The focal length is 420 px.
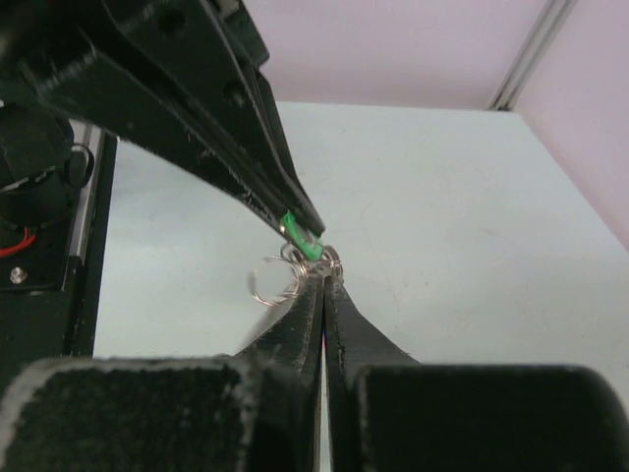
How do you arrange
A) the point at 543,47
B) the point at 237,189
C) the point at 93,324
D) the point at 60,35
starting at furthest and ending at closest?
the point at 543,47
the point at 93,324
the point at 237,189
the point at 60,35

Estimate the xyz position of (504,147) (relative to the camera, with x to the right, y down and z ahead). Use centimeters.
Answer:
(33.0, -15.4, 72.3)

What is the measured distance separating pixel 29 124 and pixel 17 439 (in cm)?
41.3

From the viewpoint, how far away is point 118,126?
0.128m

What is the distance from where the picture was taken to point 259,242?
498 mm

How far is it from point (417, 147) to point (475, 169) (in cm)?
9.9

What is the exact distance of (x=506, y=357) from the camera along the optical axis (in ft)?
1.493

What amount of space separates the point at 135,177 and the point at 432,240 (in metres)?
0.387

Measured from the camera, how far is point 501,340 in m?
0.468

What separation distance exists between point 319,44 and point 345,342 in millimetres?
705

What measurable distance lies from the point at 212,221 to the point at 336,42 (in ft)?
1.303

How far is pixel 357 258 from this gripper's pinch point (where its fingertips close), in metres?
0.363

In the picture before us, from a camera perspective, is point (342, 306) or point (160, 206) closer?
point (342, 306)

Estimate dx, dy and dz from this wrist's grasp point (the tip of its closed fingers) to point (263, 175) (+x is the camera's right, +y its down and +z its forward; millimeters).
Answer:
(-23, -41, 12)

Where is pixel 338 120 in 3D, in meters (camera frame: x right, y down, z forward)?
(0.039, -0.187, 0.685)

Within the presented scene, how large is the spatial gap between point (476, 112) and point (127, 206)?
0.621m

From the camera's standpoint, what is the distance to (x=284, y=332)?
0.094 meters

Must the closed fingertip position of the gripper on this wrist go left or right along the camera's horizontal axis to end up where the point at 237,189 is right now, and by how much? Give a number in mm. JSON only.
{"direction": "left", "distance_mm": 33}

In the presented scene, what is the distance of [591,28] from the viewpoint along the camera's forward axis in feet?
2.159

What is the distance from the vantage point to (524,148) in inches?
28.65

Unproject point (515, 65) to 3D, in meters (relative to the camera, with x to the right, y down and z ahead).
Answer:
(0.384, -0.326, 0.793)

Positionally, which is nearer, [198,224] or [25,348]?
[25,348]

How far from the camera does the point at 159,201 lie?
514 mm

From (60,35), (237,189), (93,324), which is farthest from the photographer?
(93,324)

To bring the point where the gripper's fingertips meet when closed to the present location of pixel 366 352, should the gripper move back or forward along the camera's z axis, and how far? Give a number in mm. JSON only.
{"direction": "back", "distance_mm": 67}

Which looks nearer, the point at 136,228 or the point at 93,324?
the point at 93,324

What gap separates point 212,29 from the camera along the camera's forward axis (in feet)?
0.388
